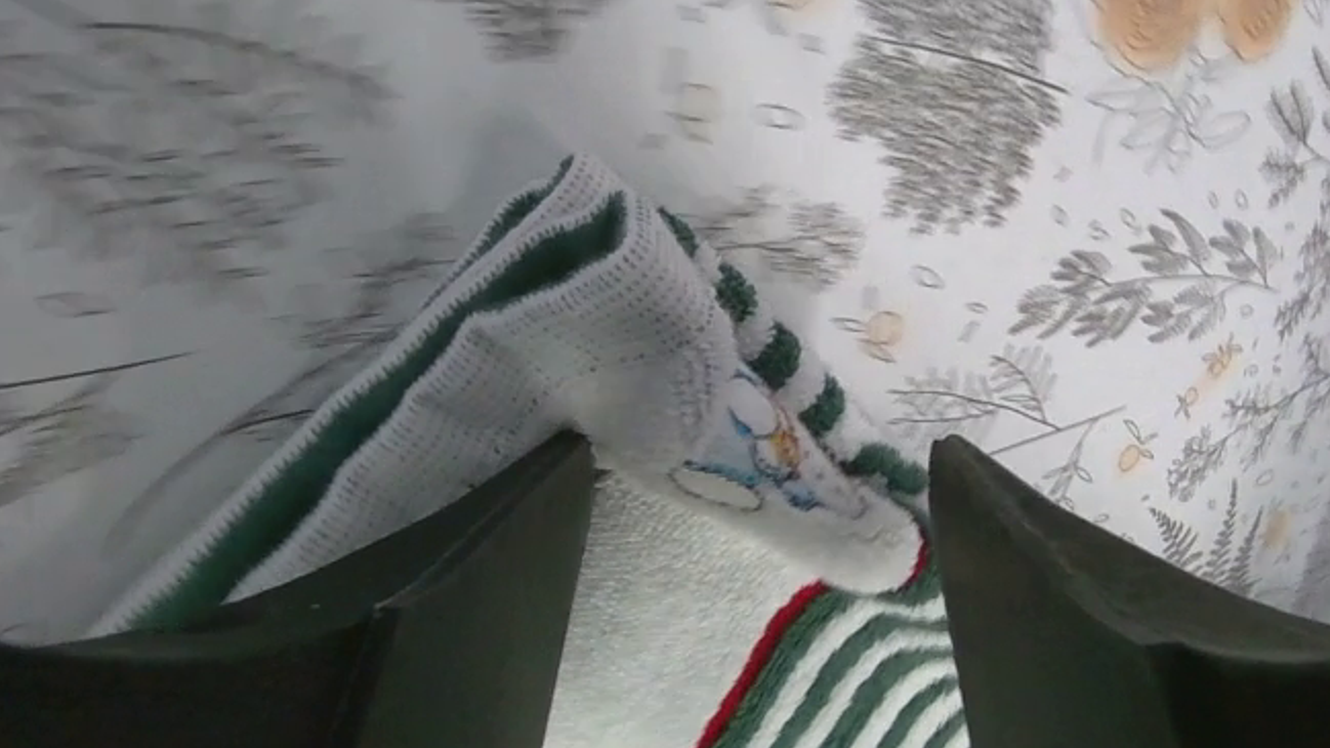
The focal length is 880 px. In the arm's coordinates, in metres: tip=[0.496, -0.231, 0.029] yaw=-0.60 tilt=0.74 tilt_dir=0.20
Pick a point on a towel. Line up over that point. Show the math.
Towel: pixel (593, 328)
Spot straight below the gripper: (758, 451)
Offset right in the picture ≈ -0.027 m
Offset up in the picture ≈ 0.027 m
Picture right, in the arm's axes = (cos(yaw), sin(yaw)) = (cos(-0.60), sin(-0.60)) = (0.825, -0.565)
Picture up, in the arm's axes = (-sin(yaw), cos(yaw)) = (0.565, 0.825)
Move = offset right · picture right + offset up · picture up = -0.027 · (0.825, -0.565) + 0.027 · (0.565, 0.825) = (-0.007, 0.038) m
New position = tip + move = (0.496, -0.231) + (-0.007, 0.038) = (0.489, -0.193) m
Distance to move = √((-0.007)² + 0.038²) = 0.039 m
Lined up before moving (within 0.02 m)? 0.039 ≥ 0.02, so no
